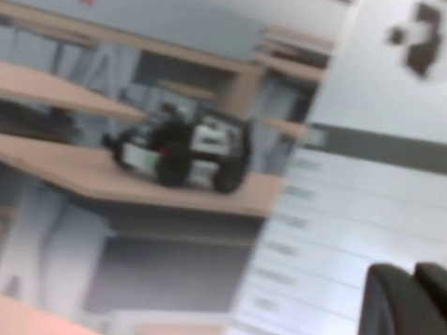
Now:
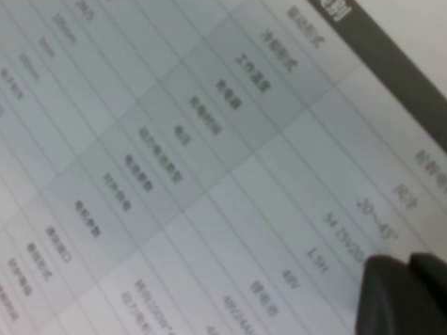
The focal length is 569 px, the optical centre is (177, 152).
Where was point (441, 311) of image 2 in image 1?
on the gripper
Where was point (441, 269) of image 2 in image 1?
on the gripper
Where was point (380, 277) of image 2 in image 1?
on the gripper
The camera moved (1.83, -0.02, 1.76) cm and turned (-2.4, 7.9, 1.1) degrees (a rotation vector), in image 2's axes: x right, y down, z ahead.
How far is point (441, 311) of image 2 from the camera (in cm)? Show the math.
Match in image 1: it moves with the camera, so can't triangulate
Depth by eye ≈ 9.8 cm
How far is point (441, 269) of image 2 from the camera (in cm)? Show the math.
Match in image 1: it moves with the camera, so can't triangulate
Depth by eye ≈ 11.1 cm
